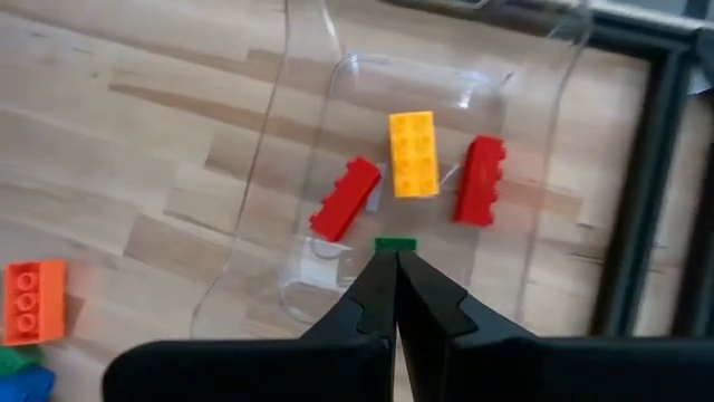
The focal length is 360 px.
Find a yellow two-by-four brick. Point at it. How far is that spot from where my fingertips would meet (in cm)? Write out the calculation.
Where the fingertips would meet: at (398, 262), depth ≈ 10.9 cm
Yellow two-by-four brick: at (415, 165), depth ≈ 27.0 cm
Forward = object depth - fingertip depth = 27.0 - 10.9 = 16.1 cm
Right of the fingertips ≈ 2.9 cm
Down from the fingertips ≈ -4.5 cm
Distance = √(forward² + right² + down²) = √(16.1² + 2.9² + (-4.5)²) = 17.0 cm
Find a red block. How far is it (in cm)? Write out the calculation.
Pixel: (343, 202)
Edges: (321, 233), (370, 162)
Size in the image = √((370 - 321)² + (233 - 162)²) = 86 px
Real size ≈ 6.4 cm
Distance = focal length × real size / size in the image = 360 × 6.4 / 86 = 26.8 cm
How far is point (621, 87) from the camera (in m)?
0.292
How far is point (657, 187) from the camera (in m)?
0.270
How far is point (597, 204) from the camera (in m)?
0.283
